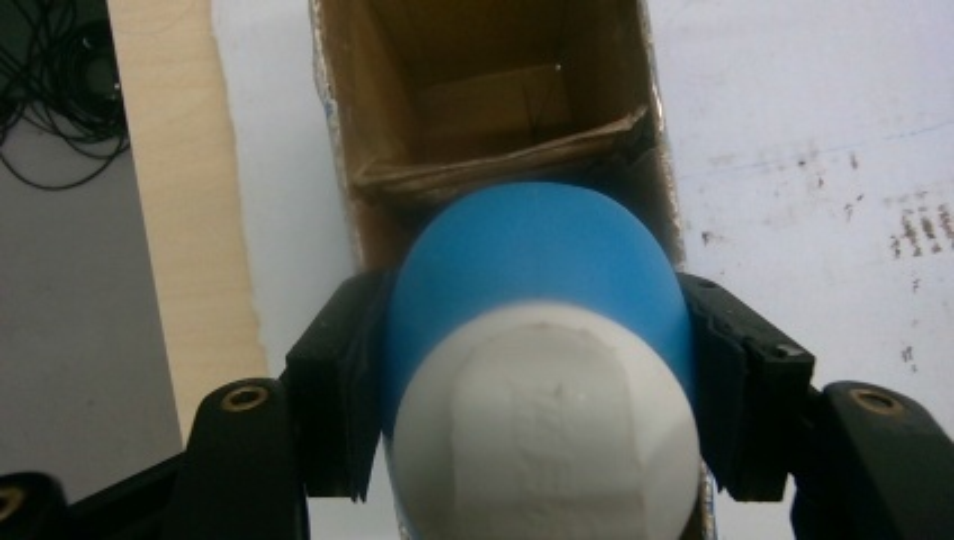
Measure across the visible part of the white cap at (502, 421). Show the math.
Physical size ≈ 4.0 cm
Opposite edges: (397, 421), (691, 421)
Apparent size = 691 - 397 = 294 px
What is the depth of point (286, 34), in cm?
34.1
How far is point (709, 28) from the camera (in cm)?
31.3
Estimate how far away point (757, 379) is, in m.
0.074
